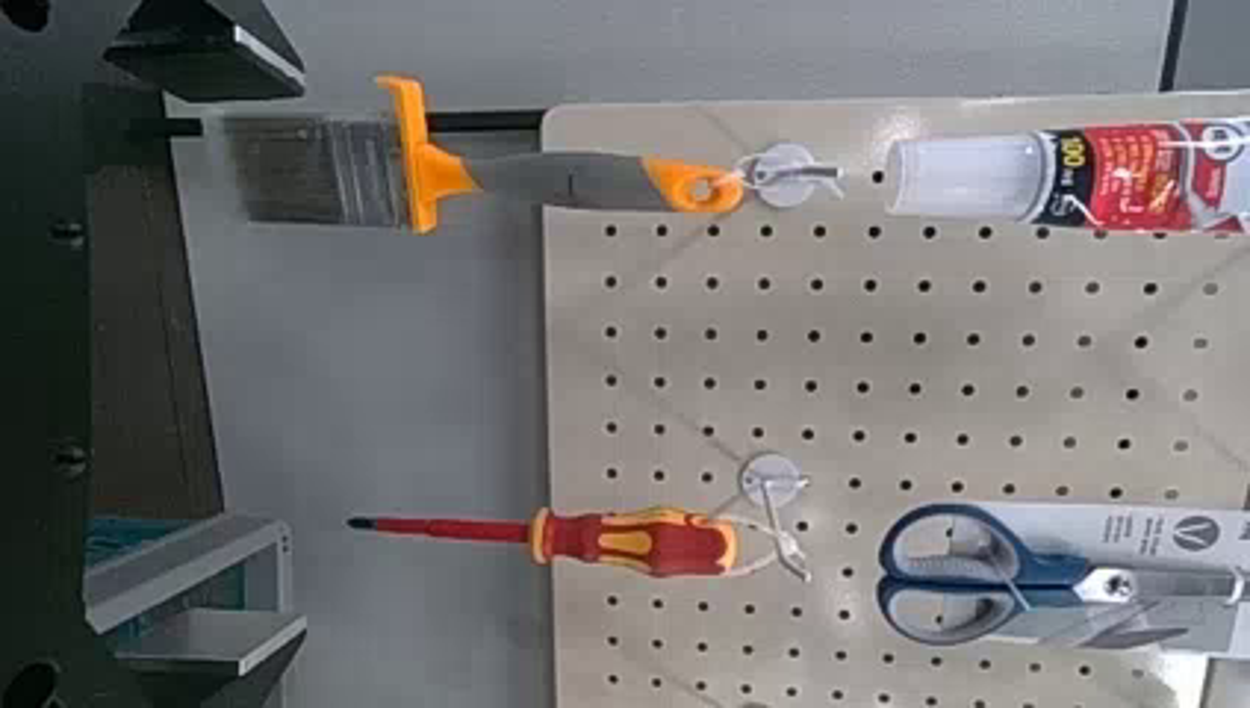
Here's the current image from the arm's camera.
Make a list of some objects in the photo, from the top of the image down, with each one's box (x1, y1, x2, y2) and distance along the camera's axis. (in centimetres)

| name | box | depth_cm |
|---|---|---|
| beige pegboard | [542, 94, 1250, 708] | 35.9 |
| white hook | [734, 145, 843, 209] | 33.9 |
| blue handled scissors | [879, 504, 1247, 646] | 28.3 |
| red yellow screwdriver | [348, 507, 737, 578] | 30.4 |

